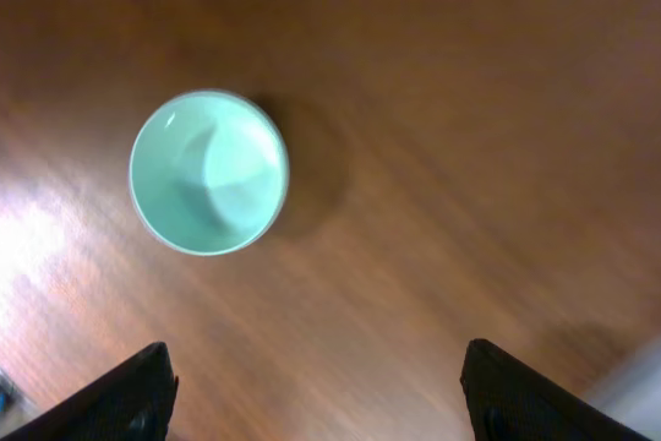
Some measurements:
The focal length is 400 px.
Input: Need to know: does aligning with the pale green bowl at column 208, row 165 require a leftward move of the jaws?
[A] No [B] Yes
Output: [B]
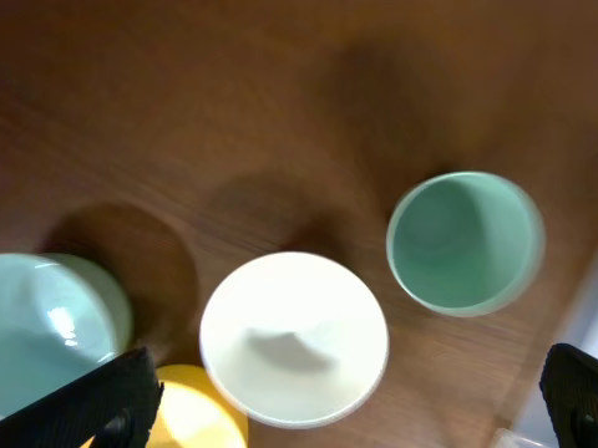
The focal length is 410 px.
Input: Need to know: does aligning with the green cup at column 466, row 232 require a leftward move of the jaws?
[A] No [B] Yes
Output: [A]
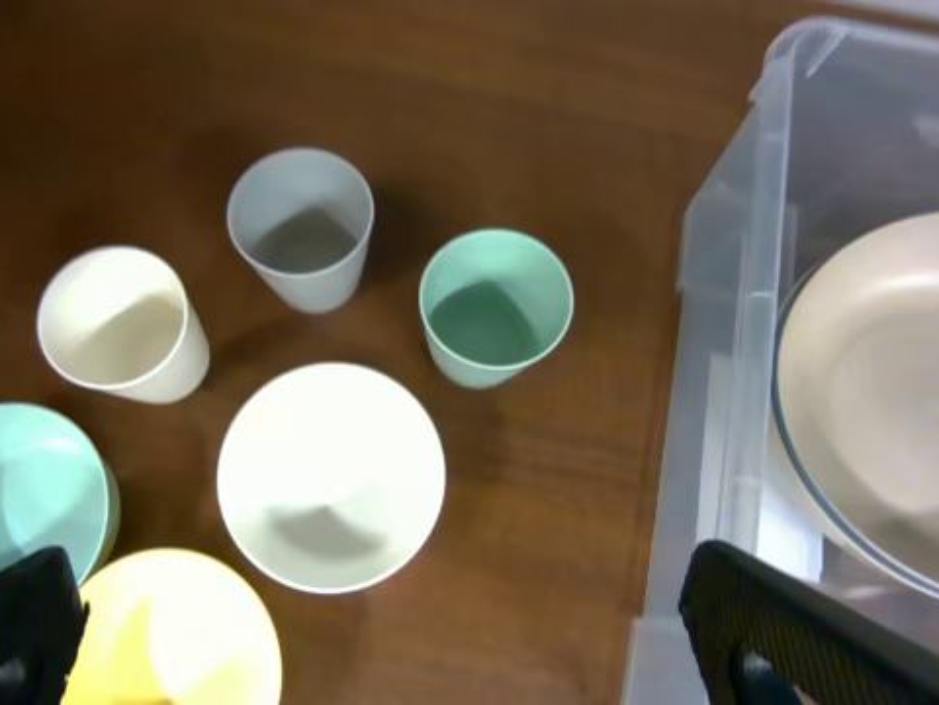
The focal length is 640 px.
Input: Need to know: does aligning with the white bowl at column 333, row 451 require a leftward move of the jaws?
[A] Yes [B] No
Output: [A]
